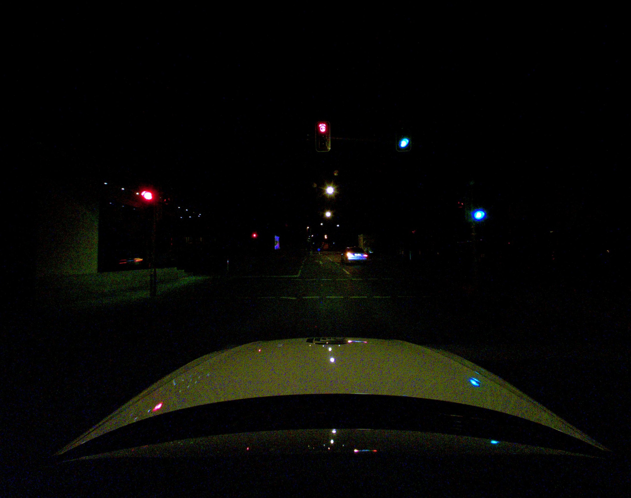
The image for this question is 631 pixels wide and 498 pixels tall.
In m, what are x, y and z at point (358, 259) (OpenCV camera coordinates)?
(3.34, 0.77, 18.80)

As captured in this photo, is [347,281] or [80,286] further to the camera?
[347,281]

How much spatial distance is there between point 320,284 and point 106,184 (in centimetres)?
721

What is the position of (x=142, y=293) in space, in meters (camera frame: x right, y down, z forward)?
(-5.43, 1.38, 8.05)

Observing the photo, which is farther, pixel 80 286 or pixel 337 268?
pixel 337 268

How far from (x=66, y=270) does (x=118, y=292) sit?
1777 millimetres

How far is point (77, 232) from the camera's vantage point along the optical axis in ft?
22.9

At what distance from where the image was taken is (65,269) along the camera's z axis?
6679 mm

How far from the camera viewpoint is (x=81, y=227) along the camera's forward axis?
7061 mm

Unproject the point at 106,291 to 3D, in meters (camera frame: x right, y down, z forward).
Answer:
(-6.36, 1.28, 7.84)

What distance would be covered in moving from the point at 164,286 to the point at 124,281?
1218 mm

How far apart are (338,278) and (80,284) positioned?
29.3 ft

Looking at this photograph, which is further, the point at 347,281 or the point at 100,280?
the point at 347,281

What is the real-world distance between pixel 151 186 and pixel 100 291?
3.94 m

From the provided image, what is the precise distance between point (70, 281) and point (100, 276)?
0.87 meters

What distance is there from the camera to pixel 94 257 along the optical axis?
293 inches

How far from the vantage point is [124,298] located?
7235 millimetres

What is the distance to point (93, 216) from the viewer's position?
294 inches

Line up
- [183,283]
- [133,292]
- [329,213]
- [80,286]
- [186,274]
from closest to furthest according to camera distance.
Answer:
1. [80,286]
2. [133,292]
3. [183,283]
4. [186,274]
5. [329,213]

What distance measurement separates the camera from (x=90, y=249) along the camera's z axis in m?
7.32

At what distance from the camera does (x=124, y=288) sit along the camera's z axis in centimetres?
849

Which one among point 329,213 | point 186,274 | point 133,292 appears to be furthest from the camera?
point 329,213

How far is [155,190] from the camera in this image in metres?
9.54
